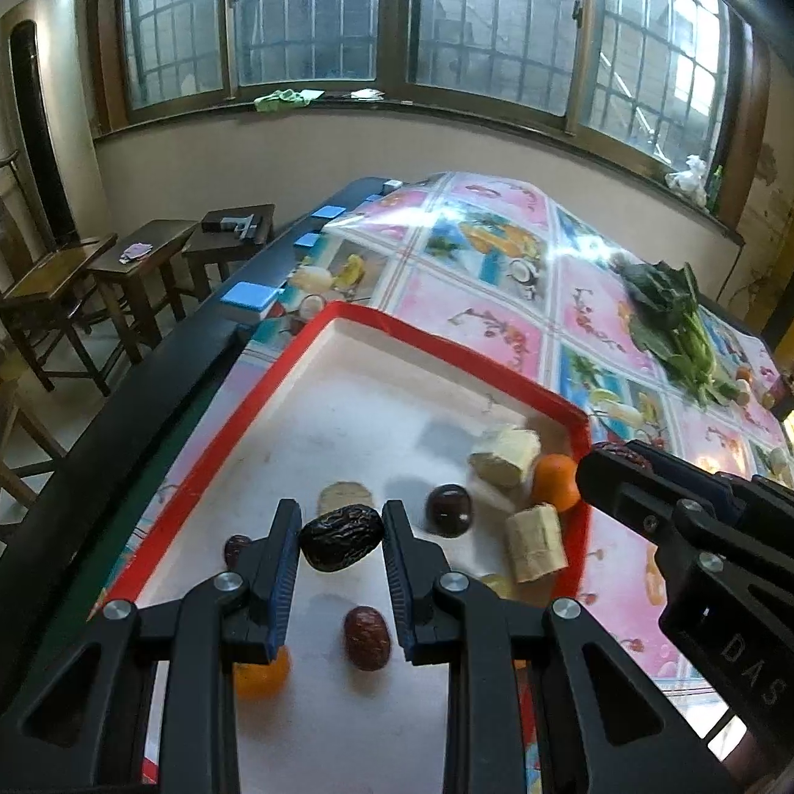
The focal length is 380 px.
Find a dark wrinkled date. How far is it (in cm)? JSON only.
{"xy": [333, 541], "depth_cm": 10.7}
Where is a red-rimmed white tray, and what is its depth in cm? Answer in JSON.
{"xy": [374, 400], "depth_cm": 22.6}
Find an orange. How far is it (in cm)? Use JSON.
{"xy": [553, 478], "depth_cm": 17.3}
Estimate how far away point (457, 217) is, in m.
0.316
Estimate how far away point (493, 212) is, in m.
0.333
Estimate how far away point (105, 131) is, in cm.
104.1
